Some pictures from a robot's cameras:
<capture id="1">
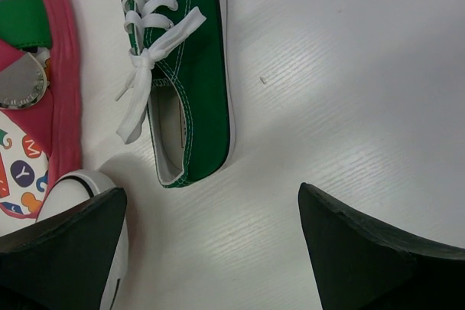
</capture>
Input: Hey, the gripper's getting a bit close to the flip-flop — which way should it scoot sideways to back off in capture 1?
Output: Right.
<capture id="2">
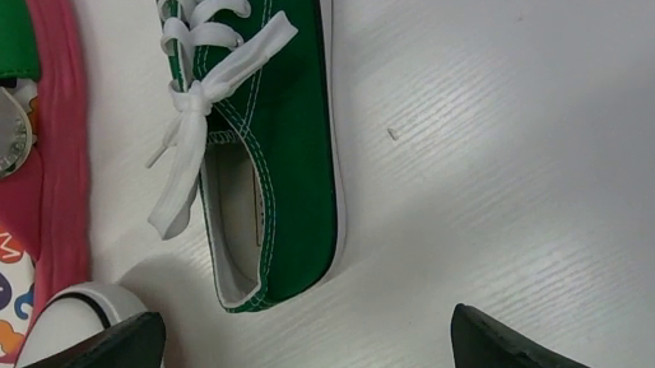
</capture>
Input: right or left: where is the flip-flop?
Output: Left.
